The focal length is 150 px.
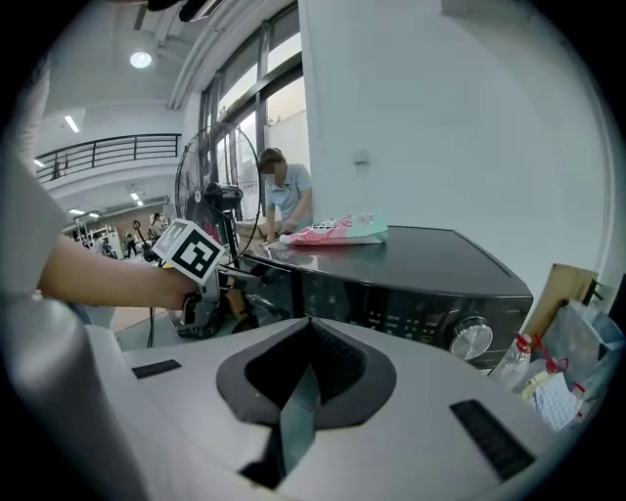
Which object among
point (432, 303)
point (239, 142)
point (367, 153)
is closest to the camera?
point (432, 303)

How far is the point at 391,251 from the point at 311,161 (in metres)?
0.962

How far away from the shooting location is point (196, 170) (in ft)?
9.249

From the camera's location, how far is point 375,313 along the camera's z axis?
0.197 metres

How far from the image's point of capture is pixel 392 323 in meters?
0.186

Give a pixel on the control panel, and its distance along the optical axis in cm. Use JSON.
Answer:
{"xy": [410, 308], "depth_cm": 16.8}

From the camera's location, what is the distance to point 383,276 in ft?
0.665

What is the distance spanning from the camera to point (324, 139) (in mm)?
893

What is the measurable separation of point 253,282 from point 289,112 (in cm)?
192.3

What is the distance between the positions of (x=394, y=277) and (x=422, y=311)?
0.198 ft

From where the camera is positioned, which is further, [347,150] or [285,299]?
[347,150]

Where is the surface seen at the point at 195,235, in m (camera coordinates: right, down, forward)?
(-0.159, -0.019, 0.171)

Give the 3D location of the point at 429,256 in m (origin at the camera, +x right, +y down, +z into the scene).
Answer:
(0.234, 0.016, 0.248)

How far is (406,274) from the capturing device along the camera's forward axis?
0.650ft

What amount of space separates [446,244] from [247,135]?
2548 mm

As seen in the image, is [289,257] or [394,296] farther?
[289,257]

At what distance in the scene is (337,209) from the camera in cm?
100.5

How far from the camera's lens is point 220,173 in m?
2.429
